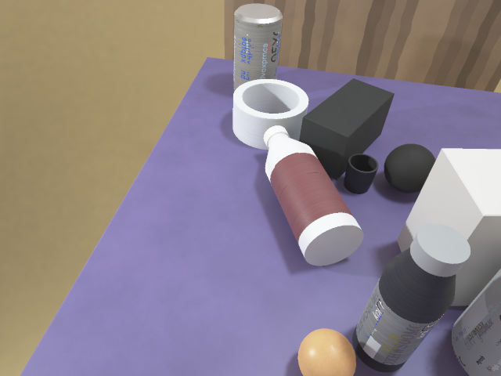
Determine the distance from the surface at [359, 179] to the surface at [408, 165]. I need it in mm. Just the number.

53

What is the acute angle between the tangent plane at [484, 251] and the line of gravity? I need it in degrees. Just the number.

0

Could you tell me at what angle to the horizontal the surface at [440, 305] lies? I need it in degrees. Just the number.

71

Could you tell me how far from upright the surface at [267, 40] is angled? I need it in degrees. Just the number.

0

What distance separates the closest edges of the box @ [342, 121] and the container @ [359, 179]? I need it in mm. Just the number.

5

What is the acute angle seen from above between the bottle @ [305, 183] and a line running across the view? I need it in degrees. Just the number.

74

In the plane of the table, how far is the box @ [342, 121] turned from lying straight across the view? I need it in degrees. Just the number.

52

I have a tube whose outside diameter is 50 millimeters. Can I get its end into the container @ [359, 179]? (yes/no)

no

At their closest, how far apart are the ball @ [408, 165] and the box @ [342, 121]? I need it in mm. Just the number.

37

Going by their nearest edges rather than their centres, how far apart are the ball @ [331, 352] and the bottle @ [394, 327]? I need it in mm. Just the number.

12

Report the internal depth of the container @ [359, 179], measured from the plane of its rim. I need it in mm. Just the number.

29

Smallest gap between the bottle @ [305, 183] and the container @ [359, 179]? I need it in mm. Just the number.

33

